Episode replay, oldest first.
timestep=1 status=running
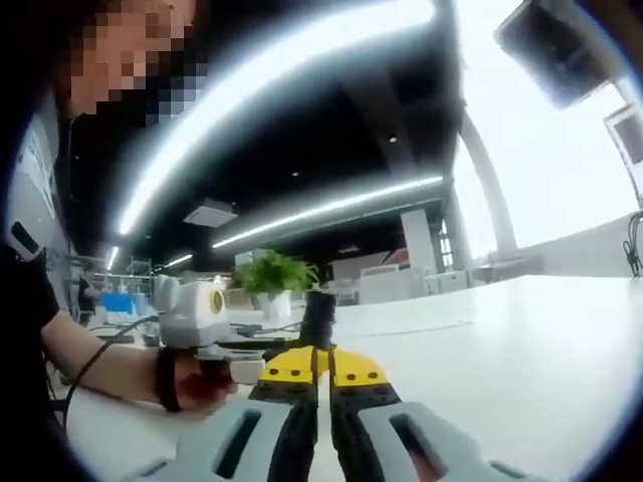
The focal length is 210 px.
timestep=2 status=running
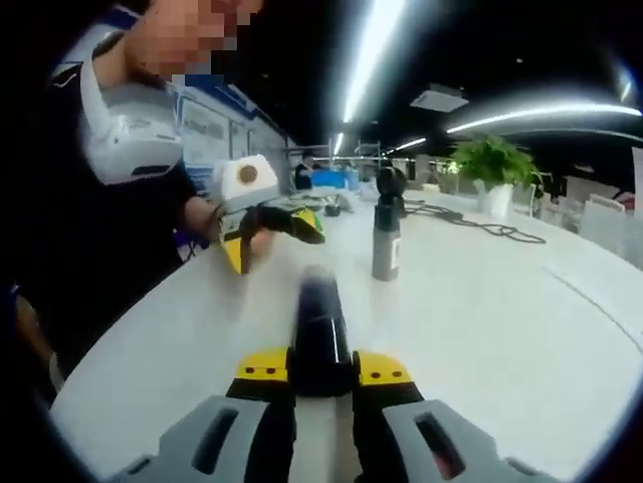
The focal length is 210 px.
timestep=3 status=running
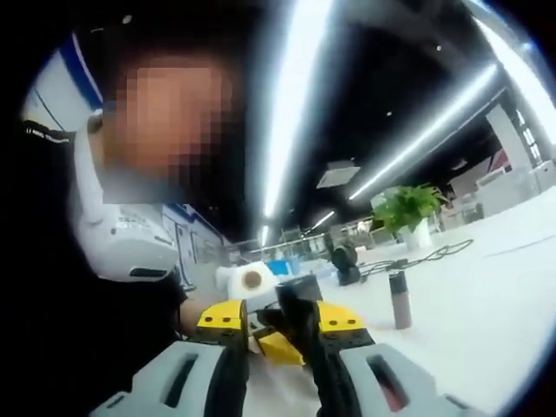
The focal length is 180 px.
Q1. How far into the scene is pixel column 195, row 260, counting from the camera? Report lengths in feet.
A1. 11.5

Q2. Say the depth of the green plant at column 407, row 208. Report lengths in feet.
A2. 2.4

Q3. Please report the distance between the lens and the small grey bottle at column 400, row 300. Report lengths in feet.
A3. 0.6

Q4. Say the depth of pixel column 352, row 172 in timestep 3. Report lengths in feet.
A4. 14.3

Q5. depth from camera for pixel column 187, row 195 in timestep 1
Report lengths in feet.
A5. 10.5

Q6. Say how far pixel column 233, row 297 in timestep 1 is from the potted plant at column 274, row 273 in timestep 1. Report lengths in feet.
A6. 9.7

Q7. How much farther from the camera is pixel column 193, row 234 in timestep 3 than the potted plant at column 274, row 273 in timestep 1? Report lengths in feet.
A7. 9.5

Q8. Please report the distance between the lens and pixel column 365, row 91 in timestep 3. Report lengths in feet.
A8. 6.9

